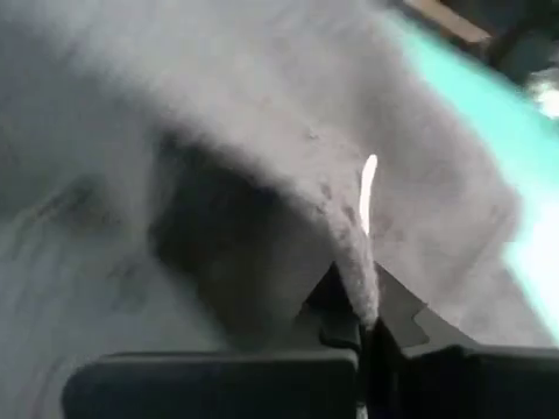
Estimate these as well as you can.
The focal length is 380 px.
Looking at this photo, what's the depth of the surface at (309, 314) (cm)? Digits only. 7.1
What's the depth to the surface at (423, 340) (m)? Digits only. 0.060
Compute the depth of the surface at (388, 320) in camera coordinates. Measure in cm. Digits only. 6.8
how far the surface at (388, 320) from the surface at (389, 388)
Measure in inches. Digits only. 0.5
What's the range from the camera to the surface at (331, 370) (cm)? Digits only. 3.4
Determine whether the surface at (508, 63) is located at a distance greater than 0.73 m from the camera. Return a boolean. false
